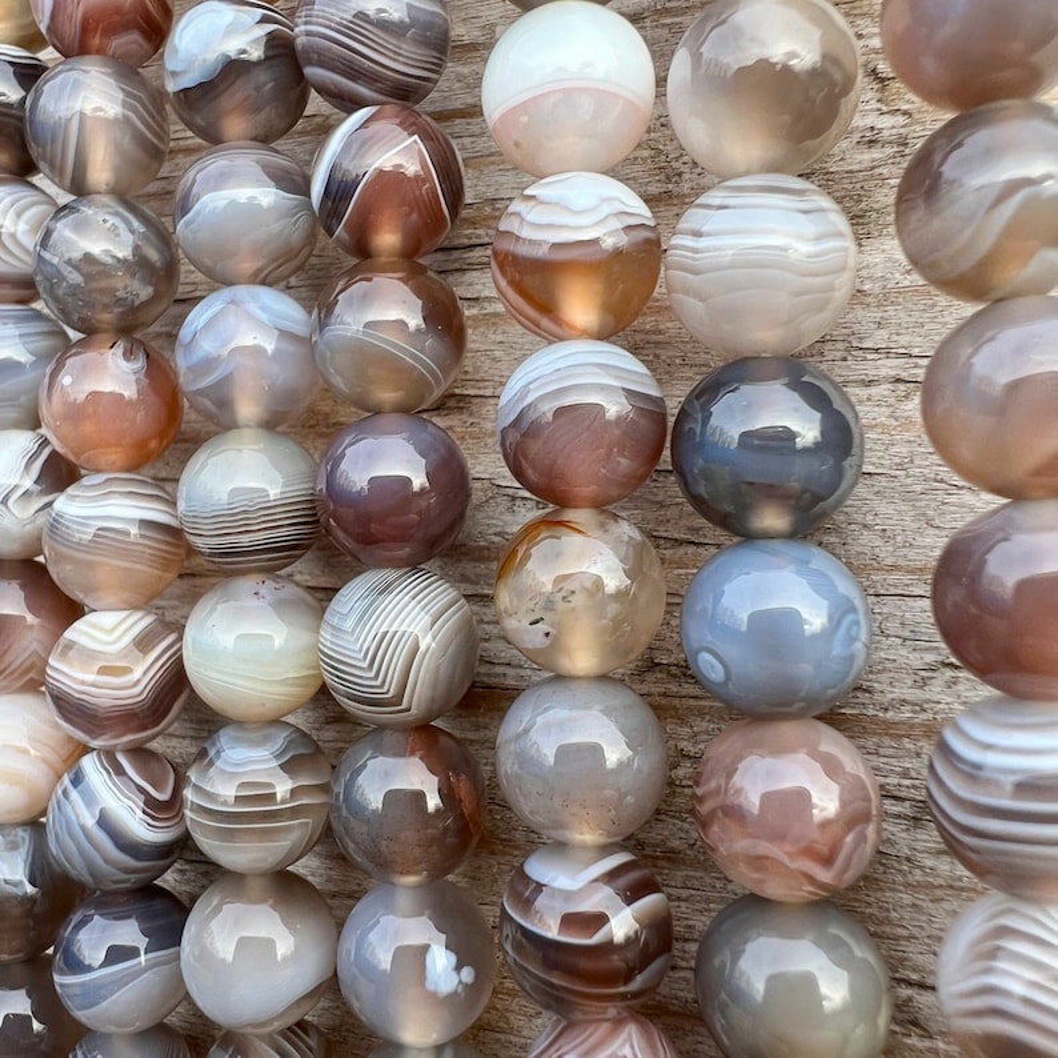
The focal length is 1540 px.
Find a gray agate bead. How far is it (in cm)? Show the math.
Pixel: (776, 628)
Endpoints: (684, 597), (866, 658)
Span in pixels = √((866 - 684)² + (658 - 597)²) = 192 px
Real span ≈ 1.0 cm
Depth = focal length · real span / span in pixels = 1540 · 1.0 / 192 = 8.0 cm
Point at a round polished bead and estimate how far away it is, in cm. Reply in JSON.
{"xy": [766, 447], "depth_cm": 7.9}
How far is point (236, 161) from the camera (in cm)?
9.4
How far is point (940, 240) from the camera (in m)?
0.077
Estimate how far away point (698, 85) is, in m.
0.082
